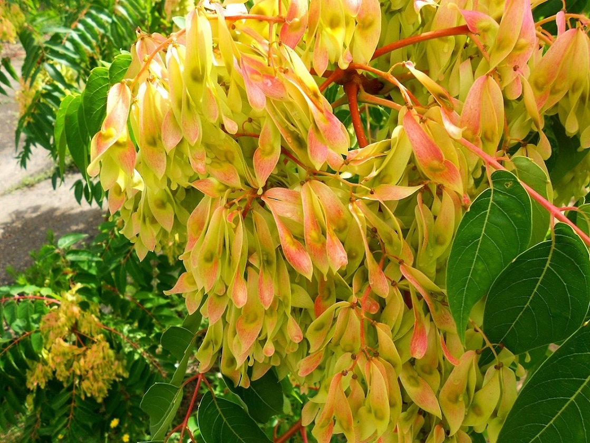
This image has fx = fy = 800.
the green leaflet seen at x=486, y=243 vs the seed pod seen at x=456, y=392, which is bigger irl green leaflet
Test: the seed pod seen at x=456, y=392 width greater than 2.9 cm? No
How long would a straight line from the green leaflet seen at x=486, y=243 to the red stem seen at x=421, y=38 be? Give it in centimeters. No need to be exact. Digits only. 12
